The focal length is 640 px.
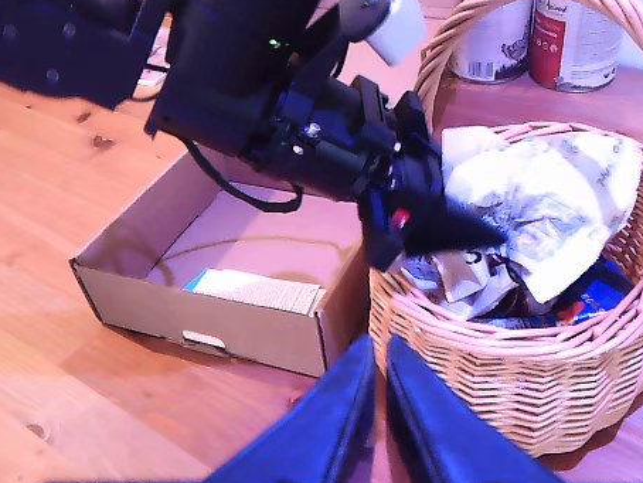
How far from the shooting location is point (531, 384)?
0.329 meters

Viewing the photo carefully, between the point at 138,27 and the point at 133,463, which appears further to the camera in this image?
the point at 133,463

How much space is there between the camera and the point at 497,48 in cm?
73.1

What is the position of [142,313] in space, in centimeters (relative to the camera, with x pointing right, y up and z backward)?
(-13.1, -5.3, -48.4)

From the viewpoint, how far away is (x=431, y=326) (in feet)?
1.091

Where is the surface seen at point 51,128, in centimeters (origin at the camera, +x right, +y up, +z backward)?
(-31.8, 13.5, -78.3)

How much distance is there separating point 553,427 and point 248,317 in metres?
0.200

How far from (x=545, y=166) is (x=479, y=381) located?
13.2 centimetres

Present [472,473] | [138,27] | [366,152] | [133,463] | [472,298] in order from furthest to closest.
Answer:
[133,463] > [472,298] > [366,152] > [138,27] > [472,473]

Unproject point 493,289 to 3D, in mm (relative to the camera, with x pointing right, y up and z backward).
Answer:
(98, -28, -360)

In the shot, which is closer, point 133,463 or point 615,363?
point 615,363

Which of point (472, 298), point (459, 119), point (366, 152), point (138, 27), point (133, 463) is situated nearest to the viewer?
point (138, 27)

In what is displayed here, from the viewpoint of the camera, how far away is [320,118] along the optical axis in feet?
1.007

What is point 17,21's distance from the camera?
0.259 m

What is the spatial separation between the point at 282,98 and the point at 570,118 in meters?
0.490

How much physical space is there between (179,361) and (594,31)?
0.548 m

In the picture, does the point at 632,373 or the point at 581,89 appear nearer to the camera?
the point at 632,373

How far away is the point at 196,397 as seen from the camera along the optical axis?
45.9 cm

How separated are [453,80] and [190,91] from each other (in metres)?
0.560

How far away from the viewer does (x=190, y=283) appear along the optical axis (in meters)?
0.544

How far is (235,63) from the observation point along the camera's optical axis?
278mm

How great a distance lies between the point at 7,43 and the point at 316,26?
126 millimetres

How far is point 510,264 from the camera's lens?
35.4cm
